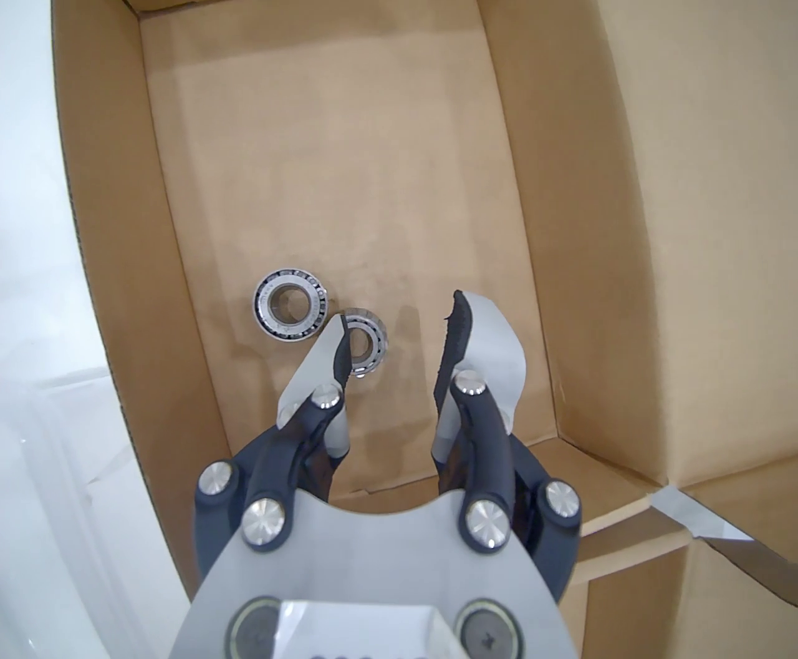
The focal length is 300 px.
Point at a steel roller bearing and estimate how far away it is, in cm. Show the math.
Position in the image: (287, 291)
Edges: (253, 305), (327, 305)
Size in pixels = 327 - 253 = 74 px
True size: about 3.7 cm
Depth = focal length * true size / size in pixels = 300 * 3.7 / 74 = 15.0 cm
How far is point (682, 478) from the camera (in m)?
0.123
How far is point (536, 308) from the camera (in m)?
0.176
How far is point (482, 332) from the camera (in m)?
0.097
